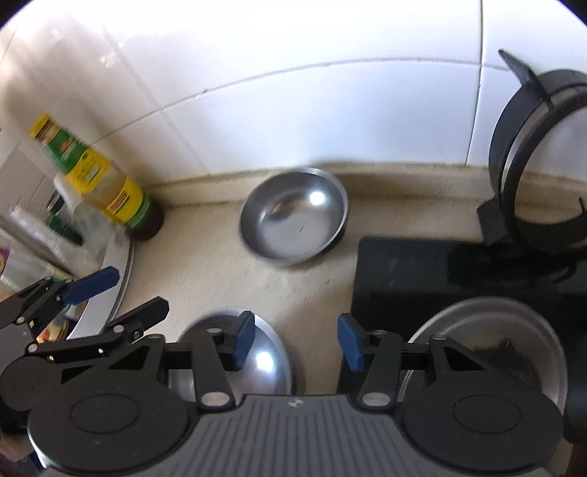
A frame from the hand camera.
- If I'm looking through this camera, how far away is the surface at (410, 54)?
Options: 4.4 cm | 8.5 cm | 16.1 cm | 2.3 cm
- 16.1 cm
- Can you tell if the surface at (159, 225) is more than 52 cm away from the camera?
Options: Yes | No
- No
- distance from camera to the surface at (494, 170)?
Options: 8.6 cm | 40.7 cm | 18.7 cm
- 18.7 cm
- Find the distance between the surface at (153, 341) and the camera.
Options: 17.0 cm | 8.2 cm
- 8.2 cm
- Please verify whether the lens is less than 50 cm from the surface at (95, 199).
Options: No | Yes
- Yes
